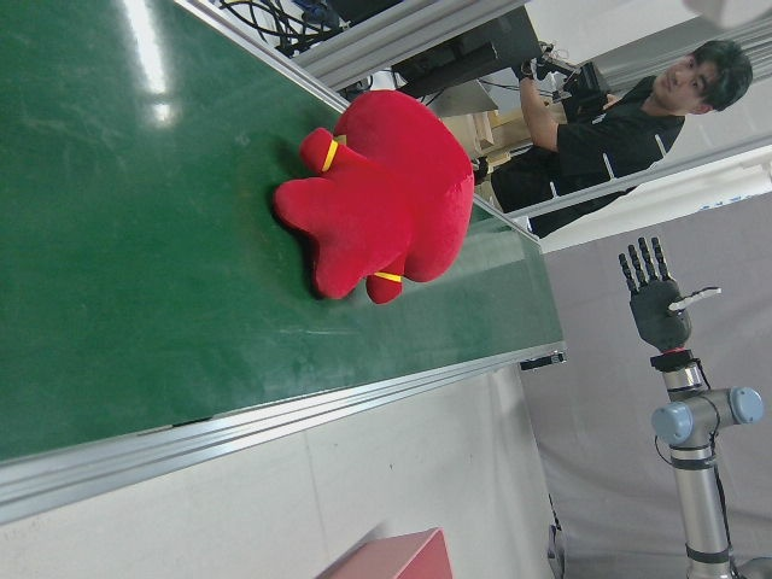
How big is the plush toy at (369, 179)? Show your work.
Real size ≈ 14.3 cm
Opposite edges: (339, 122), (423, 281)
Apparent size = √((423 - 339)² + (281 - 122)²) = 180 px
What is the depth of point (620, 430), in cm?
164.4
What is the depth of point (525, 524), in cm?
142.9
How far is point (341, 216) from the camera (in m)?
0.38
